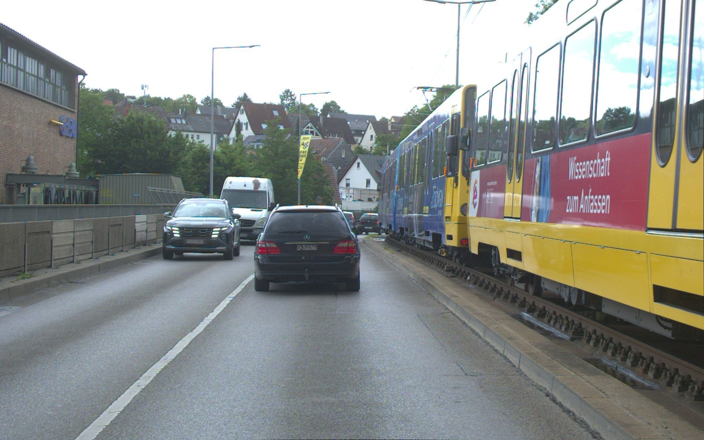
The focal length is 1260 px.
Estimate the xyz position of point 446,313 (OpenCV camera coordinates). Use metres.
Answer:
(1.36, 1.36, 17.66)

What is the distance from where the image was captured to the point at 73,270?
2354 cm

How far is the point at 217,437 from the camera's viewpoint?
847 cm

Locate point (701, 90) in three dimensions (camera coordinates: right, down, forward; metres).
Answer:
(2.19, -0.77, 7.83)

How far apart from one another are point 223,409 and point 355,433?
1.25 metres

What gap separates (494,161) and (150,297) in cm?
584

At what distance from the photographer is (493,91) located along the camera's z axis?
63.4ft

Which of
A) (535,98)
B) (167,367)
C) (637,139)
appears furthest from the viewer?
(535,98)

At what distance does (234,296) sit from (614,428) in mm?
12812

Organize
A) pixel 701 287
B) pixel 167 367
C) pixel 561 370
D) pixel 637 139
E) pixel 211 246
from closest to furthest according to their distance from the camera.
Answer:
1. pixel 701 287
2. pixel 637 139
3. pixel 561 370
4. pixel 167 367
5. pixel 211 246

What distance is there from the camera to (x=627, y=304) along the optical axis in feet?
32.7

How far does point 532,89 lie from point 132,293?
28.3ft

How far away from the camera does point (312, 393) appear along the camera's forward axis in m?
10.2

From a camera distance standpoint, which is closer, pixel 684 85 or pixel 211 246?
pixel 684 85

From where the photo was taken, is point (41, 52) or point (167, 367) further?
point (41, 52)

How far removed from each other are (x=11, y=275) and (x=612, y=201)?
12309 mm

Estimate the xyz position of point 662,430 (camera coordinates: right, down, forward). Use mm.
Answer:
(1929, 1315, 7746)

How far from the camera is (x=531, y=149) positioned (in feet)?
49.9

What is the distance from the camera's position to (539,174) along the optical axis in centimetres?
1424

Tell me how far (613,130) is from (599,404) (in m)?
3.23

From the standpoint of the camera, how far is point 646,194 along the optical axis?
30.3 ft

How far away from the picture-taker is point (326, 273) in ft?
65.2

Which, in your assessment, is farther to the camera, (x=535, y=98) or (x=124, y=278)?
(x=124, y=278)
